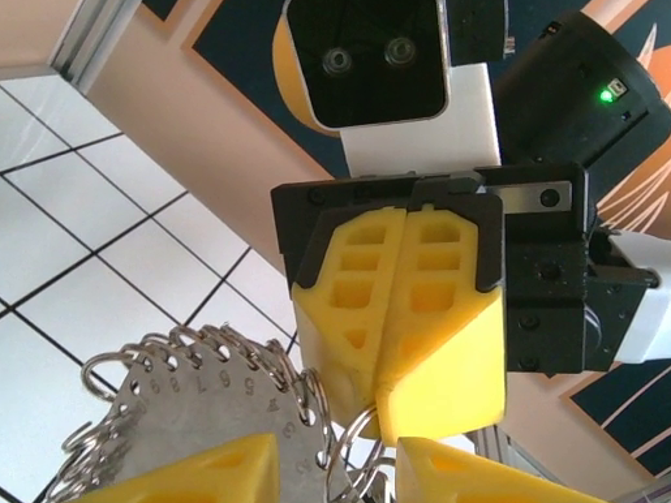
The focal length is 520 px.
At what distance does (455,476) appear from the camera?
0.073 metres

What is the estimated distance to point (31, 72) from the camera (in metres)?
0.576

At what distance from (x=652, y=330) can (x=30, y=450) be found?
0.357 meters

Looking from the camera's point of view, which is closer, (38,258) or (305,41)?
(305,41)

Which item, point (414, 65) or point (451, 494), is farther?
point (414, 65)

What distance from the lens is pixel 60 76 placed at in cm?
64.6

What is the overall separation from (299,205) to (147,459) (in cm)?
9.0

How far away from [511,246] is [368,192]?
0.162 ft

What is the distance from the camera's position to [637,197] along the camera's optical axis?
625 millimetres

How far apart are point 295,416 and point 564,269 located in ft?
0.320

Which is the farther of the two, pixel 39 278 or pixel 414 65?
pixel 39 278

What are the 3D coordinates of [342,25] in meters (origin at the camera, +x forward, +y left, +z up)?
(0.143, -0.002, 0.062)

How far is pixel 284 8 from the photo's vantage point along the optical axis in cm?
14.3

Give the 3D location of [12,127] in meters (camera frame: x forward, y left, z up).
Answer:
(0.481, 0.303, 0.117)

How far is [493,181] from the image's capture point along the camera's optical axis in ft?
0.549

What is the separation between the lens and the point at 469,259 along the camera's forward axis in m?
0.124

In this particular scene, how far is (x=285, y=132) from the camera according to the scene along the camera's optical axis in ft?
2.173
